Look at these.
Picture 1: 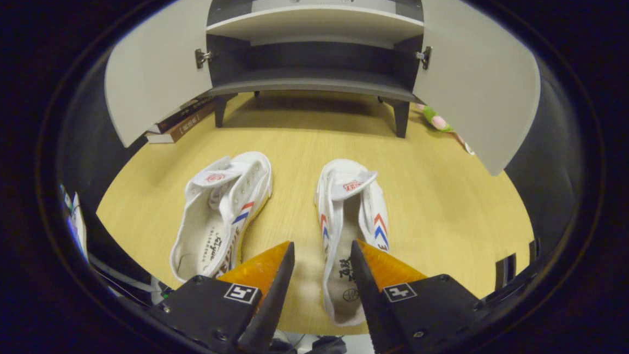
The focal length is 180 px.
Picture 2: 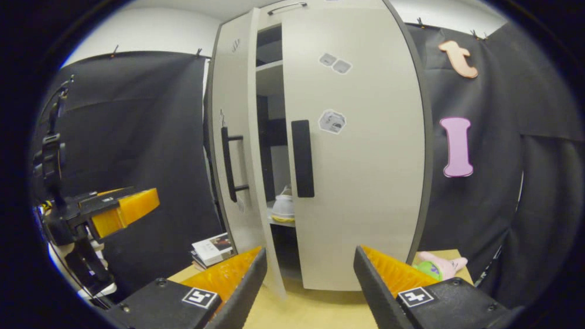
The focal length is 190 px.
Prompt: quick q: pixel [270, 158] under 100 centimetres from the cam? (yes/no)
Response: Yes.

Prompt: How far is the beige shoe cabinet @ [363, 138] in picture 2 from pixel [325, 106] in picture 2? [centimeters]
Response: It comes to 8.7 centimetres.

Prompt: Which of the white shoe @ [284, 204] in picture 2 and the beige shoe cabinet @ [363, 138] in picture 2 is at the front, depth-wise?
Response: the beige shoe cabinet

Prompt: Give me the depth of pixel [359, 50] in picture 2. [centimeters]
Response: Estimated at 26.9 centimetres.

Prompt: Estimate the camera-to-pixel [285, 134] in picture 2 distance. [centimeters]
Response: About 69.4 centimetres.

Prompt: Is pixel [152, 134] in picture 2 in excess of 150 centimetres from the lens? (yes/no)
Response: No.

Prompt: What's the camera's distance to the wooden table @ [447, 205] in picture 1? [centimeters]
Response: Roughly 22.7 centimetres from the viewpoint.

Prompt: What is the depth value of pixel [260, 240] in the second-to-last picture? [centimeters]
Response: Approximately 19.6 centimetres.

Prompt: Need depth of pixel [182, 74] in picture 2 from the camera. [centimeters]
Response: It's roughly 91.8 centimetres from the lens.

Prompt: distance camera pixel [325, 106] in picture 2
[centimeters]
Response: 30.0 centimetres from the camera.

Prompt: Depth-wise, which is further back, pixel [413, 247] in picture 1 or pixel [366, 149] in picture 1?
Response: I think pixel [366, 149] in picture 1.

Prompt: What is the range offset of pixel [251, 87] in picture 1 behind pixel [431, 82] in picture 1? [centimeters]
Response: It's 9.0 centimetres deeper.

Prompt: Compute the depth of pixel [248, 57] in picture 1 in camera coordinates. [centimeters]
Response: Somewhere near 43.3 centimetres.

